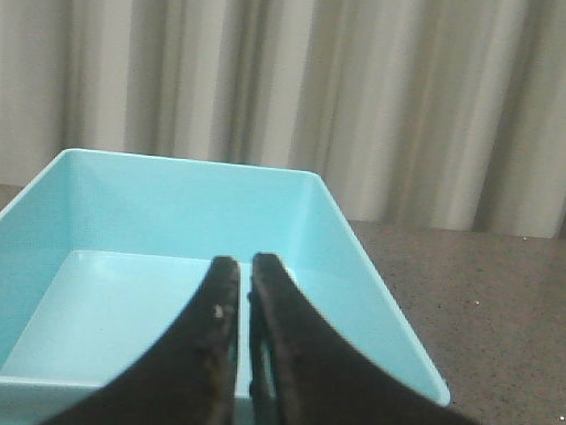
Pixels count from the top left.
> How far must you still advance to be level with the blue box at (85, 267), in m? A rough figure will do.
0.33 m
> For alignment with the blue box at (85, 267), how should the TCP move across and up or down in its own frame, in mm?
Left: 138 mm, down: 187 mm
